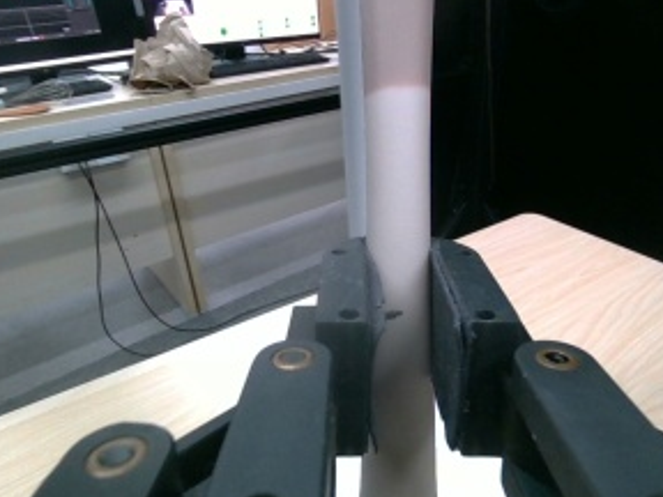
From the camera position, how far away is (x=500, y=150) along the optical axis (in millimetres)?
1686

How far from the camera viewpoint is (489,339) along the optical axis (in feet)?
0.239

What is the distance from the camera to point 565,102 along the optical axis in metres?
1.413

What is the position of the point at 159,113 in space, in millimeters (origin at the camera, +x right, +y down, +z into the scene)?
(-363, -286, 1067)

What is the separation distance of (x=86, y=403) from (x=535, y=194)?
147.7 centimetres

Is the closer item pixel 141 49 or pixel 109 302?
pixel 141 49

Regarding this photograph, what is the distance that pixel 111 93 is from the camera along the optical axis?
4.461 feet

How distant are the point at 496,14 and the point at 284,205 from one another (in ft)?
2.969

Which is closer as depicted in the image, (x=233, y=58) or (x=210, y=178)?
(x=210, y=178)

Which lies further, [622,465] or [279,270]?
[279,270]

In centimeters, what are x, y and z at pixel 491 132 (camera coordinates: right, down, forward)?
(53.9, -39.1, 165.7)

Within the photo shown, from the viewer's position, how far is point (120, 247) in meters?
1.361

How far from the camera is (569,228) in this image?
0.725 meters

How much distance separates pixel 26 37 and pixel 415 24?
171.5 cm

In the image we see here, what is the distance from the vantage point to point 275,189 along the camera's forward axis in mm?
1683

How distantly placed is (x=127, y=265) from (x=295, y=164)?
0.621 meters

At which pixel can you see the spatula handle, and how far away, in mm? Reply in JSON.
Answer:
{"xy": [397, 192], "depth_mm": 86}

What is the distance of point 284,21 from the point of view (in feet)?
5.862
